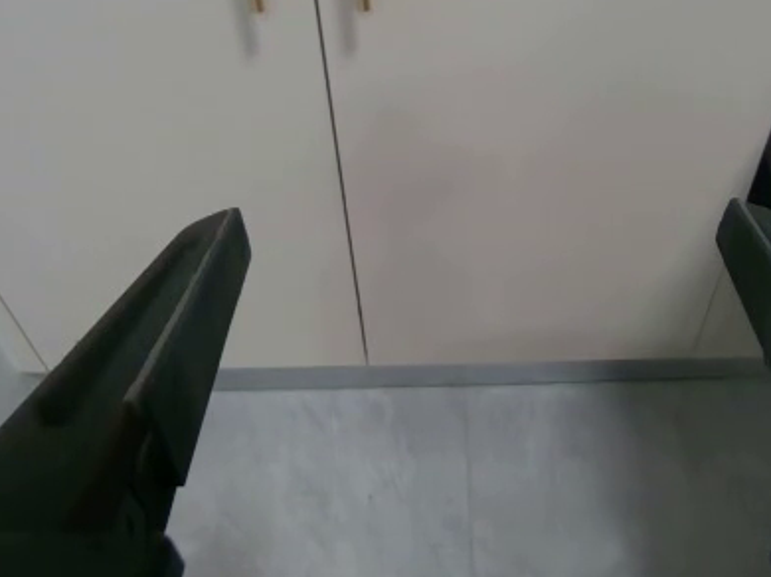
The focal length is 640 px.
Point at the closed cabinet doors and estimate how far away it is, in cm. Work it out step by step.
Location: (461, 129)
Edges: (337, 127), (768, 127)
Span in pixels = 768 − 337 = 431 px
Actual span ≈ 40.2 cm
Depth = focal length × actual span / span in pixels = 640 × 40.2 / 431 = 59.7 cm
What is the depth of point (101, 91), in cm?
54.5
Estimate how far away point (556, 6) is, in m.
0.51
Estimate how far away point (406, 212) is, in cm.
64.8
